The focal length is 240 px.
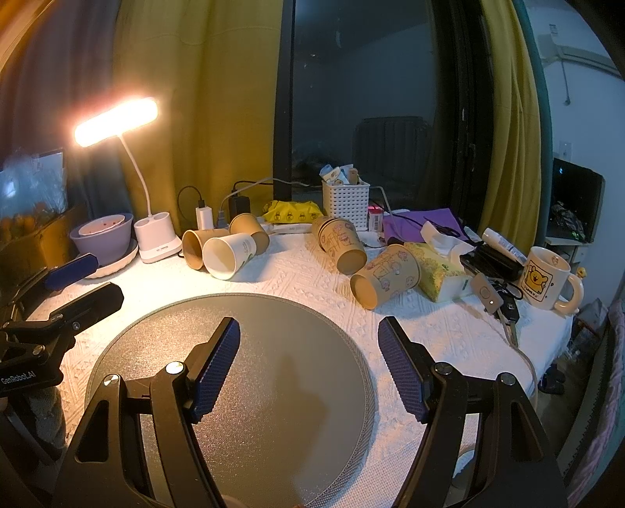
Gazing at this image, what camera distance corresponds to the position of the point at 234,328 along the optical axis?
0.361 ft

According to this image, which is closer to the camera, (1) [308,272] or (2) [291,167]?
(1) [308,272]

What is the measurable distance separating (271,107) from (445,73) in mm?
948

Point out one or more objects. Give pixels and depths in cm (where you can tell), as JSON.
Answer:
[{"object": "white basket", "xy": [345, 205], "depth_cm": 54.3}, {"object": "yellow-bear mug", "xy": [547, 279]}, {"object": "tissue pack", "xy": [441, 274], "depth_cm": 30.3}, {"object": "mat", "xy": [234, 375]}, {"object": "white cup", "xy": [227, 260], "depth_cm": 37.3}]

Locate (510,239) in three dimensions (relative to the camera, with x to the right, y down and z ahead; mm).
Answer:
(873, -69, 774)

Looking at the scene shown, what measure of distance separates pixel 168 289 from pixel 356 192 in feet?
1.434

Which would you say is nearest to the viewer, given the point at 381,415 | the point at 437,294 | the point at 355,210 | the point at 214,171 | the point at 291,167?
the point at 381,415

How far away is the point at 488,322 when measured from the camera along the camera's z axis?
0.861 ft

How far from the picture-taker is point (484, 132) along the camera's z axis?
2.376 ft

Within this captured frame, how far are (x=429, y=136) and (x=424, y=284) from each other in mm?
954

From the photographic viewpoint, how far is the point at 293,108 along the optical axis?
2.046ft

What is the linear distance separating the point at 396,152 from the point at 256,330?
90.9 centimetres

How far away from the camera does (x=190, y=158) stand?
1.513 feet

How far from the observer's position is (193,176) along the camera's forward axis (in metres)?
0.485

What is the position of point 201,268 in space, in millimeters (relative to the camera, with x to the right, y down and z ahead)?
(-198, 24, 412)

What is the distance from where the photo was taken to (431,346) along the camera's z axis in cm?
24.5

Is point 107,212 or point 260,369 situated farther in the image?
point 107,212

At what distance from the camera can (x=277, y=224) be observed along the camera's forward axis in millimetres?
557
